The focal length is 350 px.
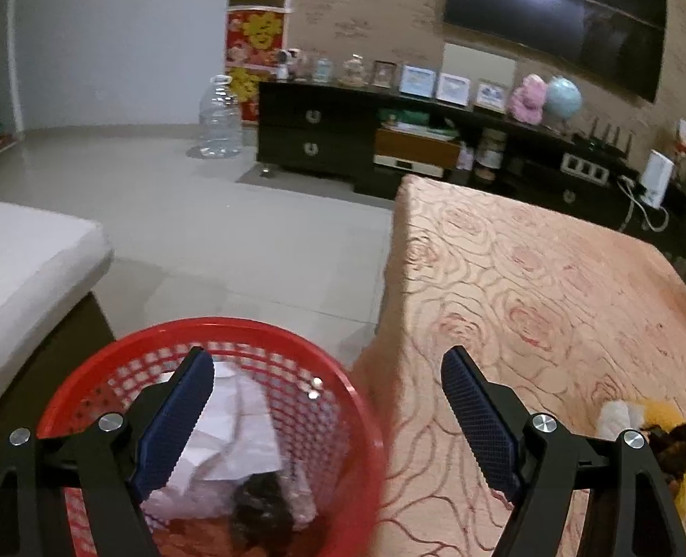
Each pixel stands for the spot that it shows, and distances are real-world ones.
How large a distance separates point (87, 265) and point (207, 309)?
0.513m

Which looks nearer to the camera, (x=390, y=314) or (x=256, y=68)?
(x=390, y=314)

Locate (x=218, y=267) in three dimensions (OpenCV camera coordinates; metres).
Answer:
(-0.375, -0.031, 1.018)

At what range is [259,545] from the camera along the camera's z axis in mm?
207

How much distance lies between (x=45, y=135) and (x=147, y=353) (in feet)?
11.142

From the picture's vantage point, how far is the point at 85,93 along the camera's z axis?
1.805 meters

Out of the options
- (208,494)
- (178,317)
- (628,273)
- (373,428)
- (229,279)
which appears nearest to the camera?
(373,428)

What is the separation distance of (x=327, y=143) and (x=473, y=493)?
54.25 inches

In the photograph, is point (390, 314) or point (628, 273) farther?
point (628, 273)

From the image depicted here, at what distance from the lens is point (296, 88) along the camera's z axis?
1.246 m

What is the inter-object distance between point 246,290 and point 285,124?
0.777 m

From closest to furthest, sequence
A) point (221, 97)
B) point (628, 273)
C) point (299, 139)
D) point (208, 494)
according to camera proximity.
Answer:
point (208, 494) < point (628, 273) < point (299, 139) < point (221, 97)

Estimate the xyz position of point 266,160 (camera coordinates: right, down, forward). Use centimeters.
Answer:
(-33.4, -51.9, 146.2)

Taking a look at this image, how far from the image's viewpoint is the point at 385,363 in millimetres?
353

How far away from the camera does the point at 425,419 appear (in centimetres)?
26.5

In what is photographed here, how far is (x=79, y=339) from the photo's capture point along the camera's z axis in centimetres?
41.0

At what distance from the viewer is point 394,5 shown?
1308 mm

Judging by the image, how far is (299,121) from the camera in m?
1.327

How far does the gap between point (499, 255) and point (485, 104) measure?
104.5cm

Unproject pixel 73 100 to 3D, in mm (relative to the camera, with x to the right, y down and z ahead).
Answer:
(-2062, -1354, 1841)

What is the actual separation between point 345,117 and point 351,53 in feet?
1.703

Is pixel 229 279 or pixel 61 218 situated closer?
pixel 61 218

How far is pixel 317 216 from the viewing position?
1.302 meters
